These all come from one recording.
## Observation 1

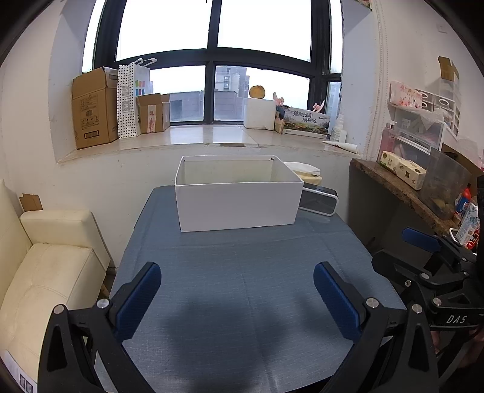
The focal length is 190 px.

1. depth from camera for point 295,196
420 millimetres
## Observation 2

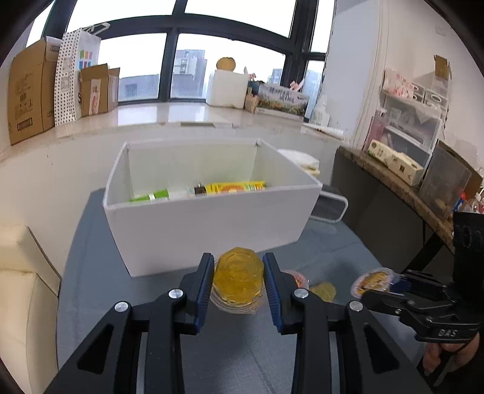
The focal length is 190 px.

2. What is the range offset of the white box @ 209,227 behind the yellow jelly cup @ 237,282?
96 millimetres
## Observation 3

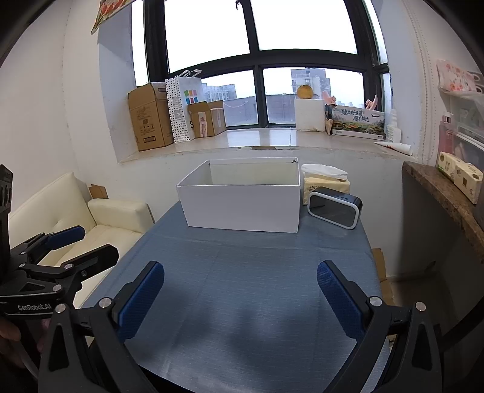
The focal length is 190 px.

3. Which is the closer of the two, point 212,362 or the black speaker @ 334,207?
point 212,362
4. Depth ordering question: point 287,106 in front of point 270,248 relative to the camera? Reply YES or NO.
NO
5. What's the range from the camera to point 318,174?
452 millimetres
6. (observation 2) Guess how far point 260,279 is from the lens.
120 millimetres
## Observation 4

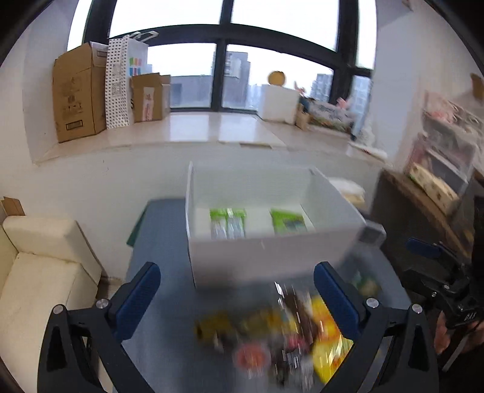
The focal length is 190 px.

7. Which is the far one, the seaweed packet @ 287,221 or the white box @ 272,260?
the seaweed packet
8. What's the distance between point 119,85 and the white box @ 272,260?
776 millimetres
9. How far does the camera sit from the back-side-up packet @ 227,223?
383 millimetres
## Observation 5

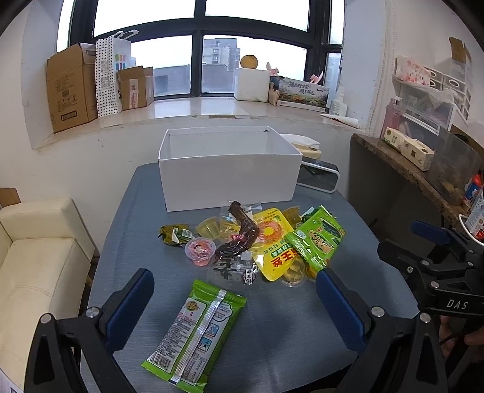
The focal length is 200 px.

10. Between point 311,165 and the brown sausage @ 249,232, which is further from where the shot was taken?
point 311,165
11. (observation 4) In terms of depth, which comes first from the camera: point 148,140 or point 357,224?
point 357,224
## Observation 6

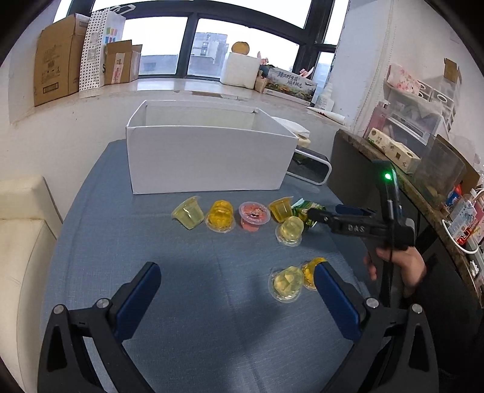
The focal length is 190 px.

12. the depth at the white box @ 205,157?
276 millimetres
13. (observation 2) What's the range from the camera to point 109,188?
168 millimetres
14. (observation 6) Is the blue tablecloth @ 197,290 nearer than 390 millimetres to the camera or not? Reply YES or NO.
YES
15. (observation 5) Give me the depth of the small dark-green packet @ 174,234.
294 millimetres
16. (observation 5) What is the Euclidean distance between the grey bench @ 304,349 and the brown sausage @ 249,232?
194 millimetres
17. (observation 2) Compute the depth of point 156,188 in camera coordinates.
365 millimetres
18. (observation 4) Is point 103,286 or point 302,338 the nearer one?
point 302,338
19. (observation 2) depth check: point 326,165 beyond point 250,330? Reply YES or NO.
YES
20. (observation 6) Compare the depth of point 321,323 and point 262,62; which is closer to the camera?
point 321,323
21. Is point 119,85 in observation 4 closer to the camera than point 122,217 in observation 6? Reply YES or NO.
NO
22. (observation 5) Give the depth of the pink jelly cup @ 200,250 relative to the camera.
283 millimetres
